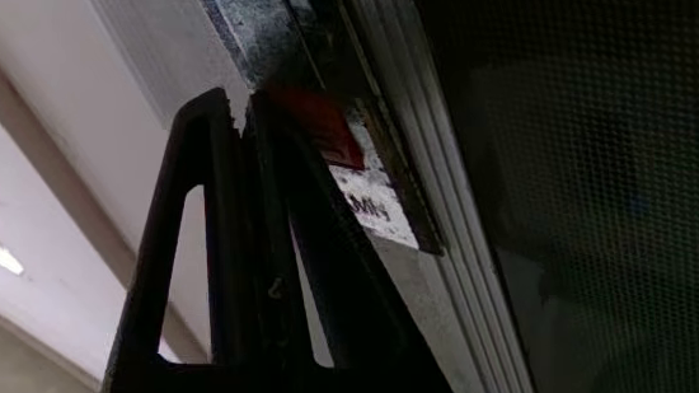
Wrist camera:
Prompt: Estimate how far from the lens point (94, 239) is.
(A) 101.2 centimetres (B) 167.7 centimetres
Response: (A)

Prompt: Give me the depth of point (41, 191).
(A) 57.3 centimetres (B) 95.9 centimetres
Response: (B)

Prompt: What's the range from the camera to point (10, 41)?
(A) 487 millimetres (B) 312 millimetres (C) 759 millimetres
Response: (C)

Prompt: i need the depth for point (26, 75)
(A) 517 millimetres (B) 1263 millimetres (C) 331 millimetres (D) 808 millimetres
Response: (D)

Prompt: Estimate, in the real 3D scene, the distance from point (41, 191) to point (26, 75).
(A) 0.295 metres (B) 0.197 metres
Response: (B)

